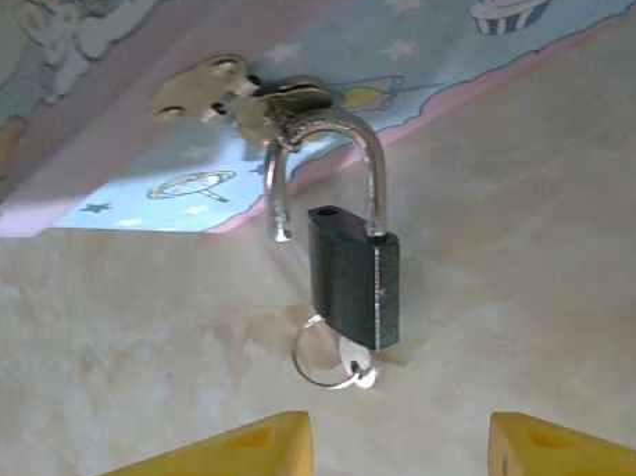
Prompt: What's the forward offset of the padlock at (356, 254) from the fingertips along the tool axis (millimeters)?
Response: Something like 43 mm.

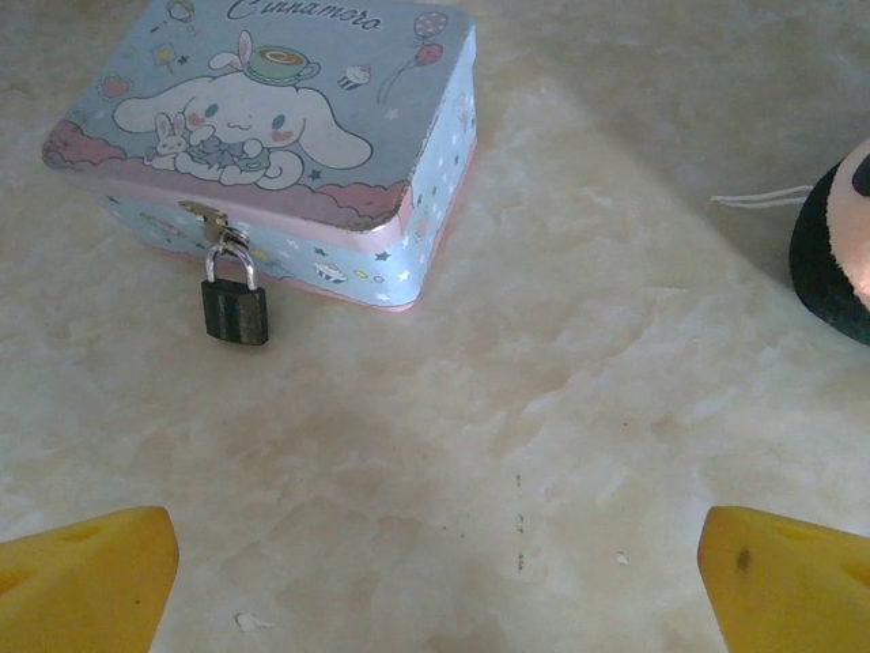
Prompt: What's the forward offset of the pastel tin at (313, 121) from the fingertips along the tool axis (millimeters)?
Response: Something like 176 mm.

